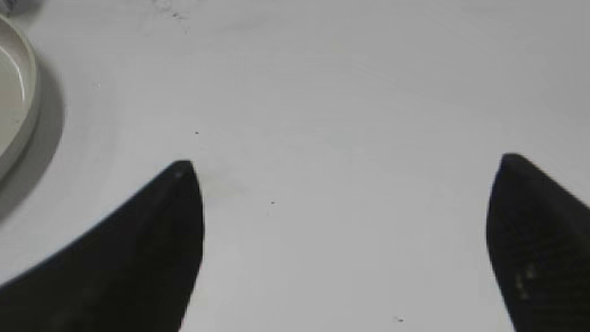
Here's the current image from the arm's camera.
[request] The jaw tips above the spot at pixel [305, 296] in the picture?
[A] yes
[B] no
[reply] [A]
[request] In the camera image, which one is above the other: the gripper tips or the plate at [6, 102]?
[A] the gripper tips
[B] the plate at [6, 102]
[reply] [B]
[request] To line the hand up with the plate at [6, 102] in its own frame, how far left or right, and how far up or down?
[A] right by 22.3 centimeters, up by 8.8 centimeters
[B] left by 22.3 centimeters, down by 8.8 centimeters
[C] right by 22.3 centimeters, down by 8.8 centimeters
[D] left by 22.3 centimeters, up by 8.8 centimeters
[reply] [B]
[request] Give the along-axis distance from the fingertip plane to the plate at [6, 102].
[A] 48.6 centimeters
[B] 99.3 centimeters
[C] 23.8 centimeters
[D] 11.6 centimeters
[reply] [C]
